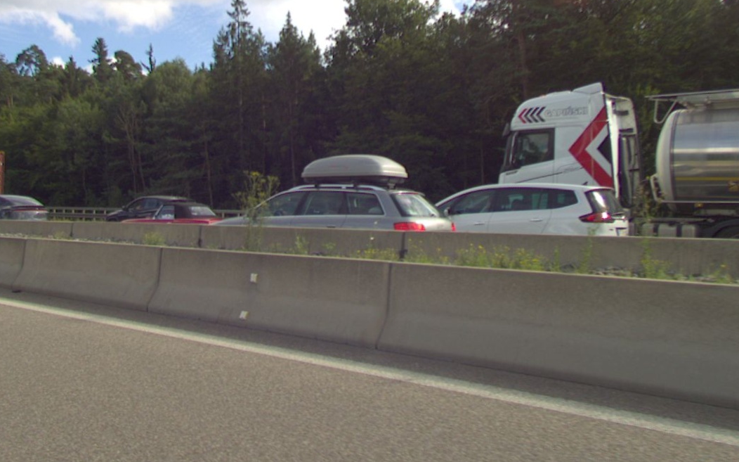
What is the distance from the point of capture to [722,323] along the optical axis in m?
5.38

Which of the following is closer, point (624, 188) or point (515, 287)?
point (515, 287)

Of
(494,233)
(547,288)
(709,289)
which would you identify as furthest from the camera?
(494,233)

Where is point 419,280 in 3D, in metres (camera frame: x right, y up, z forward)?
(0.45, -0.45, 6.71)

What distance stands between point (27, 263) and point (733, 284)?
9.64 meters

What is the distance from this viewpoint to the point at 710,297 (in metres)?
5.43

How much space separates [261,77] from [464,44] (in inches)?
822

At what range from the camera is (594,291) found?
19.3ft

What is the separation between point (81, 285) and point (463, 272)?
5.92 meters

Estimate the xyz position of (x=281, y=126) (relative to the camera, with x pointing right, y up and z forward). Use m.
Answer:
(-8.31, 9.47, 64.61)

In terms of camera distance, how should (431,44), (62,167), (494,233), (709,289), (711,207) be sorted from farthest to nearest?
(62,167) > (431,44) > (711,207) > (494,233) > (709,289)

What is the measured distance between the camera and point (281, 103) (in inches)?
2547

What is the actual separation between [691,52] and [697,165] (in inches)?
1841

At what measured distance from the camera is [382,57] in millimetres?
54945

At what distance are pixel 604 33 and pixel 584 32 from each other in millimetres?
2101

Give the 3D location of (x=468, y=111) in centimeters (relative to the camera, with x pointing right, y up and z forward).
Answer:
(761, 915, 5605)

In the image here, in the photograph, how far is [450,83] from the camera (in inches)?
2259

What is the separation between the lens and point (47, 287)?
10020 millimetres

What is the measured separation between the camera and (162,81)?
240 feet

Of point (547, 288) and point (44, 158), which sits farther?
point (44, 158)

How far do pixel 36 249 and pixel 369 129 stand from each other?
4521 centimetres

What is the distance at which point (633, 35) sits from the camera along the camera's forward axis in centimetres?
4848

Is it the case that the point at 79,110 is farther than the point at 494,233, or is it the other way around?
the point at 79,110
